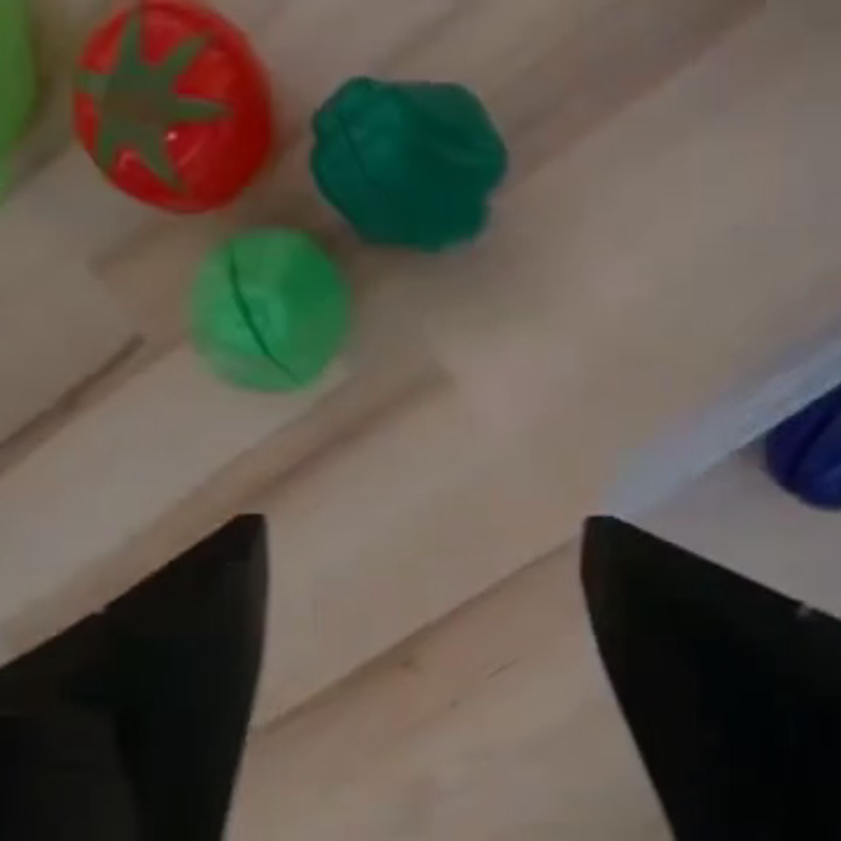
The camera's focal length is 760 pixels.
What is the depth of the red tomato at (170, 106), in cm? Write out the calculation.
True size ≈ 5.2 cm
Endpoints: (71, 106), (272, 106)
Size in the image = 272 − 71 = 201 px
Depth = focal length × true size / size in the image = 760 × 5.2 / 201 = 19.7 cm
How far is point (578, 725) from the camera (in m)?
0.292
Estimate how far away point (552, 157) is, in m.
0.233
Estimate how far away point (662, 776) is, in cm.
8.6
